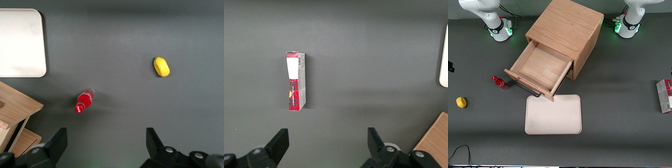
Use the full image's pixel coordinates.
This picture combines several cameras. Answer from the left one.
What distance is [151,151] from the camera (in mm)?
118

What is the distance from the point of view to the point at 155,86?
0.60m

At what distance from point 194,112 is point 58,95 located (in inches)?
24.79

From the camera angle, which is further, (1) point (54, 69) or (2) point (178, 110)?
(2) point (178, 110)

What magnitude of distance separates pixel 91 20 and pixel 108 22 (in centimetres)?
7.0

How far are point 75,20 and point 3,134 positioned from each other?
44.8 centimetres

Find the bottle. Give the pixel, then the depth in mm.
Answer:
[83, 100], 456 mm

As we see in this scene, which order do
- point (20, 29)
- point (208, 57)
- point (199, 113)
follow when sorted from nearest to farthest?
point (20, 29) < point (208, 57) < point (199, 113)

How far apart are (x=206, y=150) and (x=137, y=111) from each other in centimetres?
41.7

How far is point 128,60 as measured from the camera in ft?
1.88

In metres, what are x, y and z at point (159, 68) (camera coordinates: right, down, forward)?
(0.184, -0.061, 0.539)

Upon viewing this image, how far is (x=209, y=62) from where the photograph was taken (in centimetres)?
58.3

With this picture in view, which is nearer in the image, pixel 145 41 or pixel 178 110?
pixel 145 41

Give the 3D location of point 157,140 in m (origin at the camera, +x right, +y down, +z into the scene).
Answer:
(0.036, 0.047, 0.112)

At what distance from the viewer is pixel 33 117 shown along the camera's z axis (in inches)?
24.19

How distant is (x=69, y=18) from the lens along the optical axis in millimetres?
537

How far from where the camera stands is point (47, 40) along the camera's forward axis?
21.74 inches

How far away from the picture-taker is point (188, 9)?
1.775 feet
